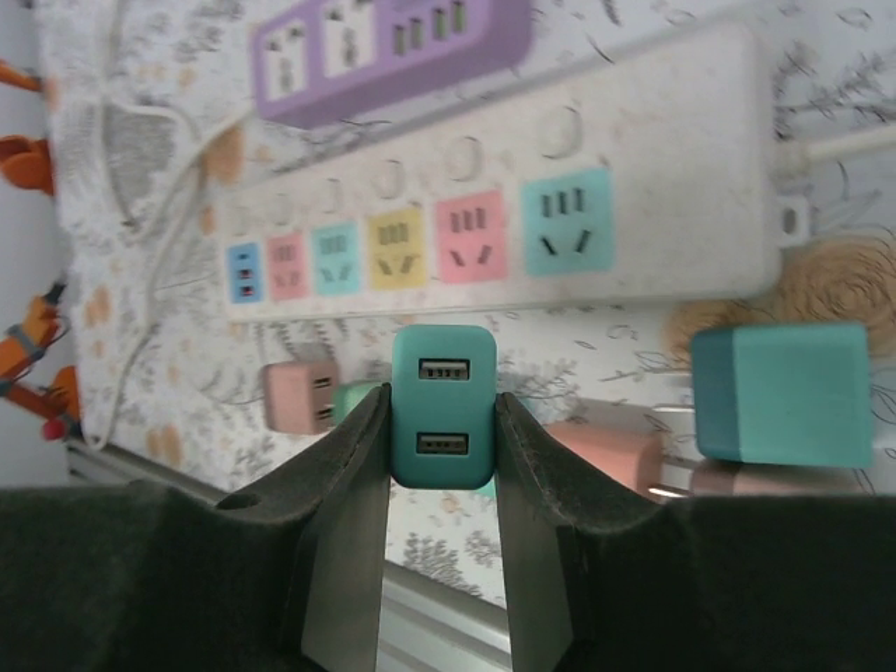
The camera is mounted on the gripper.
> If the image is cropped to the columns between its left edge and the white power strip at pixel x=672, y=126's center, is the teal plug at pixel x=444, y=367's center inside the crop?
yes
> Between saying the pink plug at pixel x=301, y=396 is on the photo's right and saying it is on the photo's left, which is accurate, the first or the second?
the second
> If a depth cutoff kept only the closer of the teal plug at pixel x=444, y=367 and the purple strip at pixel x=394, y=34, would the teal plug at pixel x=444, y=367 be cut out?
no
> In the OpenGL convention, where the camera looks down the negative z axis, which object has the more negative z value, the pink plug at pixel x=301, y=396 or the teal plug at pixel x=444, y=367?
the pink plug
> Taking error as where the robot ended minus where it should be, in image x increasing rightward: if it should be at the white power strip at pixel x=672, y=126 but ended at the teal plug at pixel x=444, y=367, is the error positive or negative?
negative
